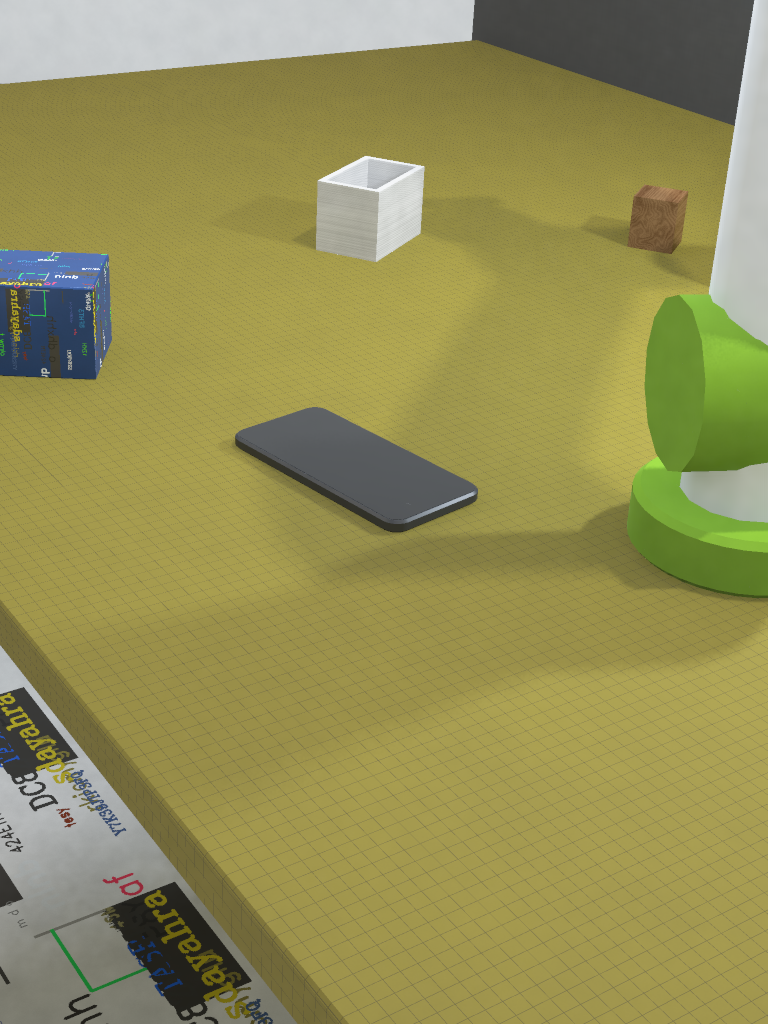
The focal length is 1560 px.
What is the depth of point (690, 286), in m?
1.295
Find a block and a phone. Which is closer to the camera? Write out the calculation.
Block: pixel (657, 219), depth ~ 135.8 cm
Phone: pixel (357, 469), depth ~ 95.0 cm
Compare the depths: 95.0 < 135.8
Closer to the camera: phone
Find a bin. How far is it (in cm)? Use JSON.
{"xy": [368, 210], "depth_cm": 129.5}
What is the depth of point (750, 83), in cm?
77.2
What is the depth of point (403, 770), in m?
0.705
